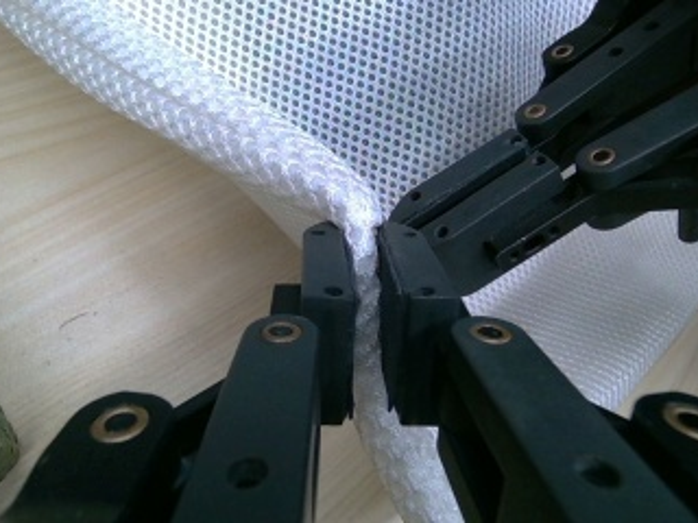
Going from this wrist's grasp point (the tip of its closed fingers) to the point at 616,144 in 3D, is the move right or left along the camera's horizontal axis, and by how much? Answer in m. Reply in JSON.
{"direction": "right", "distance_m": 0.058}

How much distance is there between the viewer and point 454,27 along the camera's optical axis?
186 millimetres

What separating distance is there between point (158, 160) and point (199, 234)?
3.9cm

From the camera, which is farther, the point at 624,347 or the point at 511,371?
the point at 624,347

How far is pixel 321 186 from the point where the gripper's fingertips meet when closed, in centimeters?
1.9

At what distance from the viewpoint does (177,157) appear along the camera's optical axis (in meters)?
0.196

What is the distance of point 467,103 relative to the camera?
0.611ft

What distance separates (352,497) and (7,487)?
10.3 cm

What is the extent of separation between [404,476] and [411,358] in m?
0.039

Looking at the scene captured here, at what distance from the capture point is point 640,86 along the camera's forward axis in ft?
0.394

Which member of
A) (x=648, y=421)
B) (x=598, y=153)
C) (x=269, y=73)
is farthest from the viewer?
(x=269, y=73)

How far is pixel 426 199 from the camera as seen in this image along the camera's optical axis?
0.401 feet

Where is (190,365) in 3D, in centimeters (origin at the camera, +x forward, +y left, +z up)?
(16.0, 5.4, -3.6)

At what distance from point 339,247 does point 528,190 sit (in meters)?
0.043

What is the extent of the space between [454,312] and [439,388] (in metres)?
0.014

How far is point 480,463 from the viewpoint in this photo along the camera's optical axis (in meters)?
0.073

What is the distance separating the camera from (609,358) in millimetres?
204

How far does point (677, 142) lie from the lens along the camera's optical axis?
10.1 cm

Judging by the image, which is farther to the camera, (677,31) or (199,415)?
(677,31)

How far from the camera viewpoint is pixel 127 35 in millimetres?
126

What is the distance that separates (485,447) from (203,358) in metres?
0.115

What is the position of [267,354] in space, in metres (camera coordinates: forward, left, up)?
(0.071, 0.012, -0.014)

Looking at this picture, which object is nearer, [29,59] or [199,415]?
[199,415]

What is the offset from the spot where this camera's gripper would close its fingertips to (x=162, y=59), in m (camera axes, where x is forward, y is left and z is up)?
(0.017, 0.050, 0.050)

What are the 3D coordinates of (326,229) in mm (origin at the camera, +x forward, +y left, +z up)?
(116, 6, 8)

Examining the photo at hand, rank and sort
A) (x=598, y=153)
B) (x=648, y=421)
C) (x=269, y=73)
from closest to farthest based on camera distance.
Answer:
1. (x=648, y=421)
2. (x=598, y=153)
3. (x=269, y=73)

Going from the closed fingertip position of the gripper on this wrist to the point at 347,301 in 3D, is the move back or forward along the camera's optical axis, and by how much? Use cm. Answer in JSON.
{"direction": "back", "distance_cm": 2.3}
